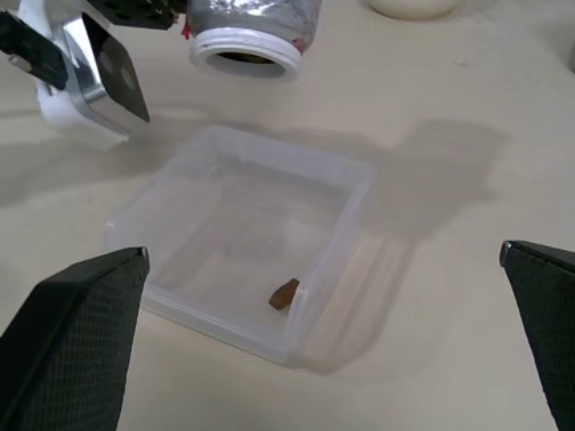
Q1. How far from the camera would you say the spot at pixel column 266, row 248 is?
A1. 30.2cm

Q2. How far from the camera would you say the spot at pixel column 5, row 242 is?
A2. 30.8cm

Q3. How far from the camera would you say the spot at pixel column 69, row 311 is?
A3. 7.0cm

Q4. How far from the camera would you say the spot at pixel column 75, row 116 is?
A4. 20.2cm

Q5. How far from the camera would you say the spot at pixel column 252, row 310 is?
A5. 26.6cm

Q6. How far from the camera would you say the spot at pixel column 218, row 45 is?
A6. 19.5cm

